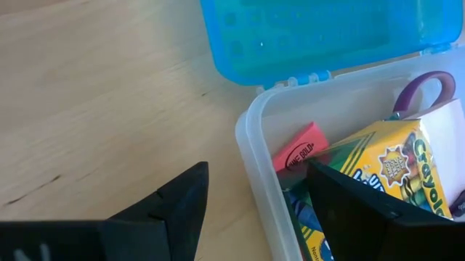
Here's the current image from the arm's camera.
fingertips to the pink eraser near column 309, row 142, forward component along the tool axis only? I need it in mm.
About 34 mm.

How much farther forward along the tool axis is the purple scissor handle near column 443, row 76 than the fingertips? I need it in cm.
Around 9.9 cm forward.

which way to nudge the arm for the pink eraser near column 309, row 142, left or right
I'm going with right.

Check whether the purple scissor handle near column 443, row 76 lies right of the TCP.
yes

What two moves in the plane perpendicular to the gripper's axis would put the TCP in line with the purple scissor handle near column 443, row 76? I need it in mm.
Go 161 mm right and 34 mm up.

